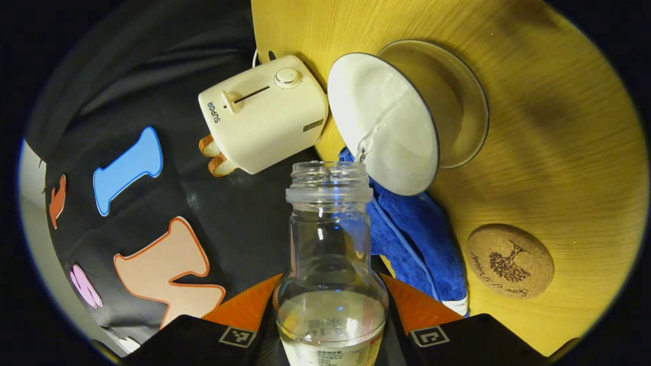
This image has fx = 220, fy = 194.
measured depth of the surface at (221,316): 7.3cm
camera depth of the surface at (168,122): 38.3cm
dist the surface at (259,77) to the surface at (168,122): 32.6cm
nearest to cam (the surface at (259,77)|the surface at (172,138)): the surface at (259,77)
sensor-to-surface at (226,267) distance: 36.8cm
